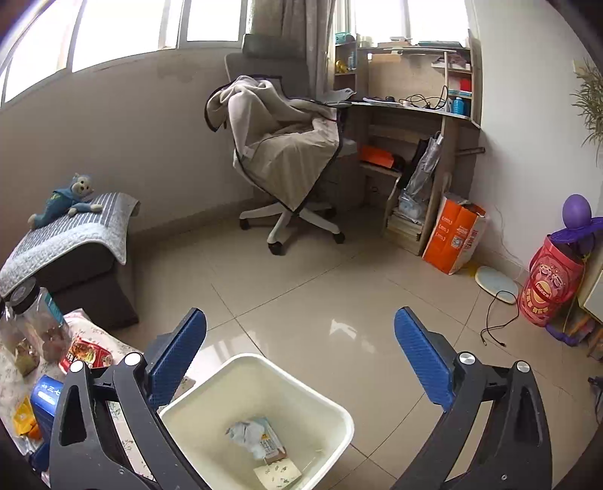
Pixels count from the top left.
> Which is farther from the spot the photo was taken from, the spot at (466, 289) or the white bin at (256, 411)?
It would be the spot at (466, 289).
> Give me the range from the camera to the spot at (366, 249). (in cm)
Roughly 111.3 centimeters from the viewpoint.
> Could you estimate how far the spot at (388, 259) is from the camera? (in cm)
Close to 104.0 centimeters.
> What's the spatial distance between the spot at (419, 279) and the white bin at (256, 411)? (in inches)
Estimated: 32.6 inches.
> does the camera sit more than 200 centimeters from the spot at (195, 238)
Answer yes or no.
no
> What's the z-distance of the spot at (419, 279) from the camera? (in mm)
917 millimeters, roughly.
